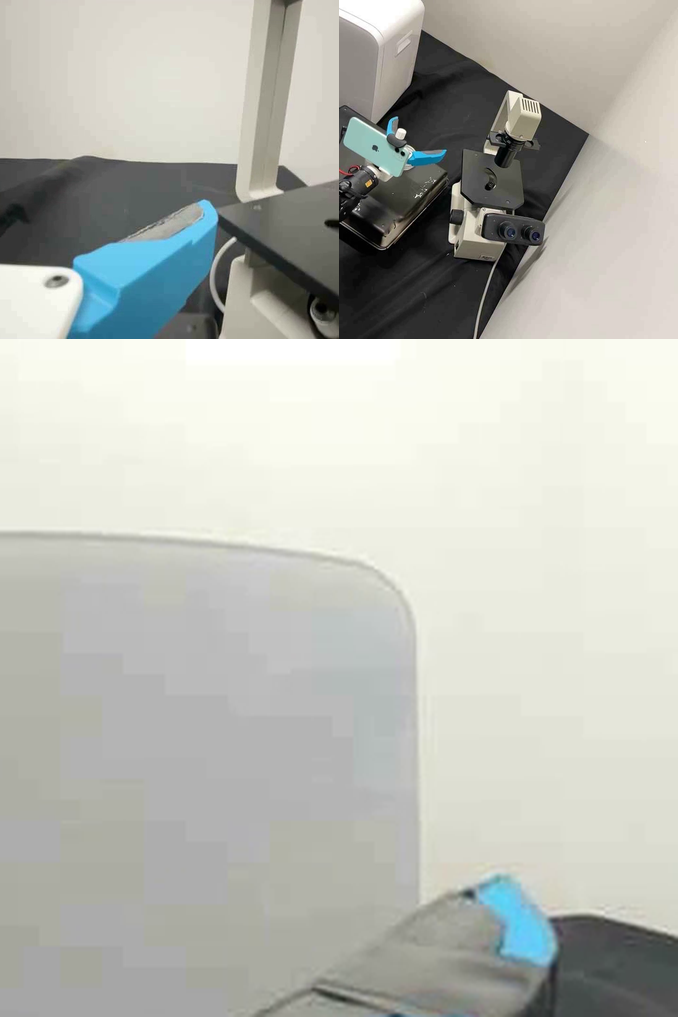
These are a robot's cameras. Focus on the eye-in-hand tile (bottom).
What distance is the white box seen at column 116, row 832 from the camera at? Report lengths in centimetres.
About 48 cm

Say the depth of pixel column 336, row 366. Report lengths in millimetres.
About 1454 mm

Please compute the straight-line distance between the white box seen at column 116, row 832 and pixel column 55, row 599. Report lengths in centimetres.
About 10 cm

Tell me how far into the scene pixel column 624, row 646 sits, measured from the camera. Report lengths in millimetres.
About 1514 mm

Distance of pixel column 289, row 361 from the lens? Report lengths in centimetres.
About 143 cm

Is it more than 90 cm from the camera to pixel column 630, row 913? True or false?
True

